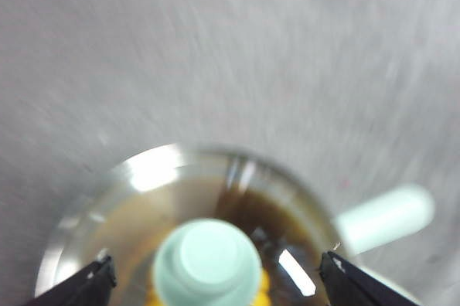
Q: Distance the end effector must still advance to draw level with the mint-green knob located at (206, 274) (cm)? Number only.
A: 1.3
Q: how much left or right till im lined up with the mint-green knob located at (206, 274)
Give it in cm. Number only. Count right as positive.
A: -0.6
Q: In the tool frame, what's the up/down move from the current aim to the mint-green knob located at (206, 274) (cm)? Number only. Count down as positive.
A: 1.3
